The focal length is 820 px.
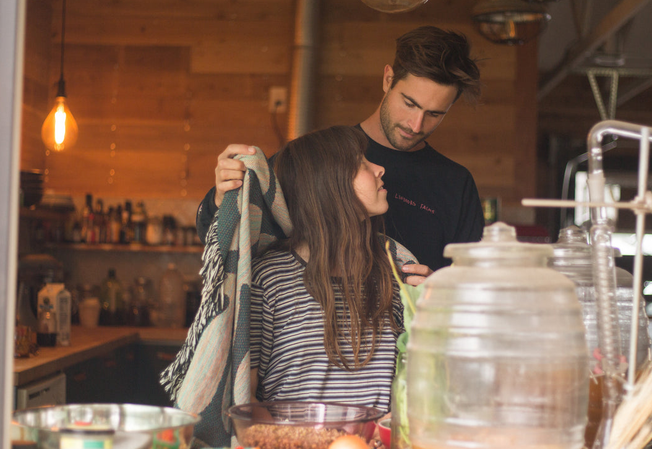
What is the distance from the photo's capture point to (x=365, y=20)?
16.8 feet

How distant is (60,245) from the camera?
5090mm

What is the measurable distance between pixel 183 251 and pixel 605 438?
419 cm

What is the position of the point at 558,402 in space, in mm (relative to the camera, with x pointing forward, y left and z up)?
(1028, -293, -224)

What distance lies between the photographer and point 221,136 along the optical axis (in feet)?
16.9

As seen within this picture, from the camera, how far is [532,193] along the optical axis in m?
4.92

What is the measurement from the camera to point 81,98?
5.27 metres

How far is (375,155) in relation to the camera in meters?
2.67

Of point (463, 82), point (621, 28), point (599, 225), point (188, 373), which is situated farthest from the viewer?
point (621, 28)

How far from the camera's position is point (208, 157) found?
5166 mm

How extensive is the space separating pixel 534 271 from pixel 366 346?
85cm

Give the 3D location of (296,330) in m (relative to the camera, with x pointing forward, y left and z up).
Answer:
(1.85, 0.07, -0.24)

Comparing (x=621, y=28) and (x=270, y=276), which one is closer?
(x=270, y=276)

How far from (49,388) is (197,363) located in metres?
2.06

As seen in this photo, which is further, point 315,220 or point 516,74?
point 516,74

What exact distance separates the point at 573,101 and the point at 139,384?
6585mm

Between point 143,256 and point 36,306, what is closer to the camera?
point 36,306

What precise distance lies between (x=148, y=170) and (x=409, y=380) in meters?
4.33

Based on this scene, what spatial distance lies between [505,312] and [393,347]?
0.87 meters

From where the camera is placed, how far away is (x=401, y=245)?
2.18 m

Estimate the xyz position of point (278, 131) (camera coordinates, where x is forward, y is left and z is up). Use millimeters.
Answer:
(5108, 298, 580)

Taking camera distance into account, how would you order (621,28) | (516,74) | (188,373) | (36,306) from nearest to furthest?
(188,373)
(36,306)
(516,74)
(621,28)

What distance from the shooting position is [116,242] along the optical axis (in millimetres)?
5078
